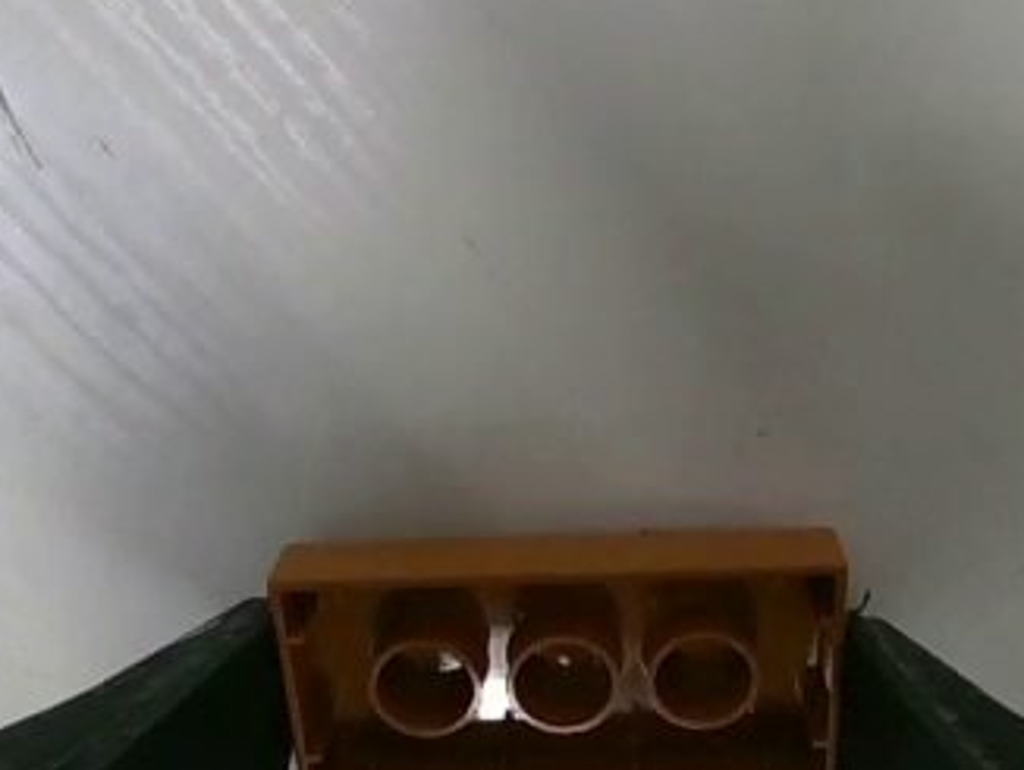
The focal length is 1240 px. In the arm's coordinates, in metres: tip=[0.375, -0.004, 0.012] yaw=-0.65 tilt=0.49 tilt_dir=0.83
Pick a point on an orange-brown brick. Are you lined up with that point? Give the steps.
Orange-brown brick: pixel (563, 671)
Where the gripper would land: (556, 636)
Error right in the picture ≈ 0.000 m
Error up in the picture ≈ -0.004 m
Picture right, in the arm's axes = (cos(yaw), sin(yaw)) = (cos(-0.65), sin(-0.65)) = (0.796, -0.605)
Picture up, in the arm's axes = (-sin(yaw), cos(yaw)) = (0.605, 0.796)
Move = error right × picture right + error up × picture up = 0.000 × (0.796, -0.605) + (-0.004) × (0.605, 0.796) = (-0.002, -0.003) m
Goal = tip + move = (0.375, -0.004) + (-0.002, -0.003) = (0.373, -0.007) m
Length of the move = √((-0.002)² + (-0.003)²) = 0.004 m
Lined up (within 0.02 m)? 0.004 < 0.02, so yes
